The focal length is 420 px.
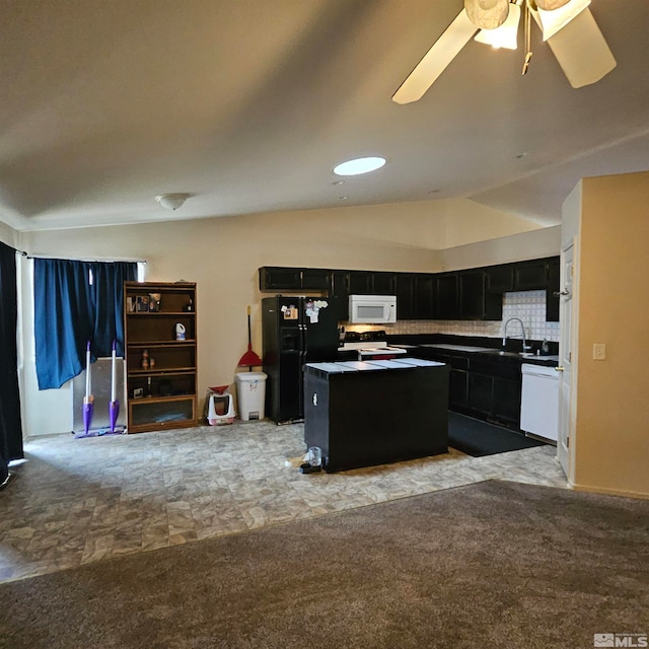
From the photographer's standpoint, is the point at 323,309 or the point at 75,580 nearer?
the point at 75,580

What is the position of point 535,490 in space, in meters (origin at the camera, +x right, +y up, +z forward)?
(1.65, -1.30, 3.25)

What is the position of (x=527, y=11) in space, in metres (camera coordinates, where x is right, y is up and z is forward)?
(0.80, 1.24, 1.65)

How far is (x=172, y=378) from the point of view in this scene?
5.24m

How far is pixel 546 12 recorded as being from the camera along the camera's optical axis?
1479 mm

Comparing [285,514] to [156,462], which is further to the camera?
[156,462]

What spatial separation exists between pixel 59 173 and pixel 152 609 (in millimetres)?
2401

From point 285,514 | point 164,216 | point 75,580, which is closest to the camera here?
point 75,580

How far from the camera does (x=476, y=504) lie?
3.00 m

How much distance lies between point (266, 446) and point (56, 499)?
185 centimetres

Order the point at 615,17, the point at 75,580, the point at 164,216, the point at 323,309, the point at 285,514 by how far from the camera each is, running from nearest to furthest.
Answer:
the point at 615,17 < the point at 75,580 < the point at 285,514 < the point at 164,216 < the point at 323,309

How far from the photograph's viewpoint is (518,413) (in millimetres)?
4820

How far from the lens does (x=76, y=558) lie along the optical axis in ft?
7.69

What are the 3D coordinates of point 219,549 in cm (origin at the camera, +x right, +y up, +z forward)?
(-61, -131, 243)

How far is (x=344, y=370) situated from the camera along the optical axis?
3.63 m

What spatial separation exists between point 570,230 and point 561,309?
713 mm

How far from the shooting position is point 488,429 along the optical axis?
4.98 meters

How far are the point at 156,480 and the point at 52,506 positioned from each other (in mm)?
730

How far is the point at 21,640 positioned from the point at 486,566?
2222mm

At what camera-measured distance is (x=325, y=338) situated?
538cm

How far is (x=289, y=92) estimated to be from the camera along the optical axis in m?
1.88

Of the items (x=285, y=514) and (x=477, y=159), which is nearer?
(x=285, y=514)

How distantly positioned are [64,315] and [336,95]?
13.7 feet
